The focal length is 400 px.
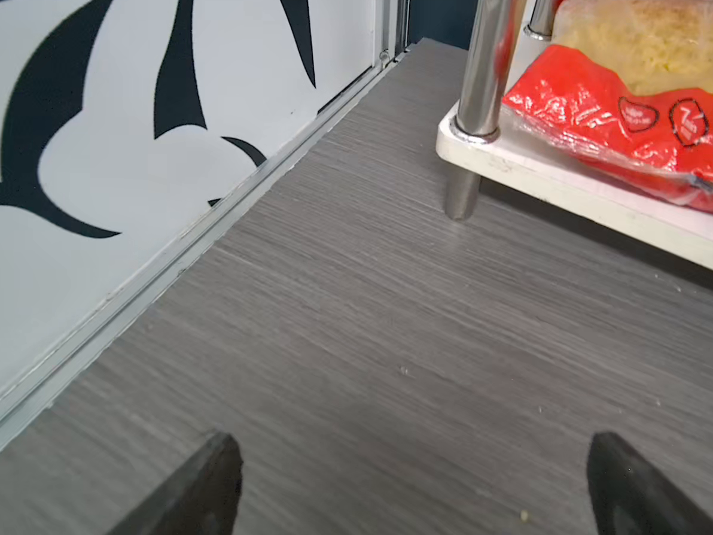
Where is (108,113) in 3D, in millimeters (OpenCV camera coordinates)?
(-147, -88, 258)

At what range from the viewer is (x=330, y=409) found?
0.20 m

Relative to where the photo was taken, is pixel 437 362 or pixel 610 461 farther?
pixel 437 362

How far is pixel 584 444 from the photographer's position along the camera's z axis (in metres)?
0.19

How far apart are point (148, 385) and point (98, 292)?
0.387ft

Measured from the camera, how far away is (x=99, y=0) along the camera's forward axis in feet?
0.74

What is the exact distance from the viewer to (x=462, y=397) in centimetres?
20.6

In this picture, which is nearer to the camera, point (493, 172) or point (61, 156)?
point (493, 172)

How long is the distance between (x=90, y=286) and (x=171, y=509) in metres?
0.26

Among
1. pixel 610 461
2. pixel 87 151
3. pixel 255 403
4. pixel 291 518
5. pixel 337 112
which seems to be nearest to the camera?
pixel 610 461

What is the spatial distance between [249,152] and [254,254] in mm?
147

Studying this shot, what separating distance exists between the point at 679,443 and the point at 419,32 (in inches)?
18.66

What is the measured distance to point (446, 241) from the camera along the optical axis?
0.27 m

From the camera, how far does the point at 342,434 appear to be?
198mm

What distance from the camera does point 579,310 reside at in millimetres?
231

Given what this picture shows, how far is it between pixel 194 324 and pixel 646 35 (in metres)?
0.29

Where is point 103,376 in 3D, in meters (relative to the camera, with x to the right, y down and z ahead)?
(-0.121, 0.048, 0.220)

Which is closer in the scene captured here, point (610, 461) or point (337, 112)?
point (610, 461)

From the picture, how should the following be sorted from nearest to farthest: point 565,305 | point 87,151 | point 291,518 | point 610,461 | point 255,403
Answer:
point 610,461 < point 291,518 < point 255,403 < point 565,305 < point 87,151

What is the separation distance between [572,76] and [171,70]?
25.3 centimetres

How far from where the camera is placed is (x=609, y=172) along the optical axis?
18.5 centimetres

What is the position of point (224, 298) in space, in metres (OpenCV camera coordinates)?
(-0.074, 0.015, 0.246)

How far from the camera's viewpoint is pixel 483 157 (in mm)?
221
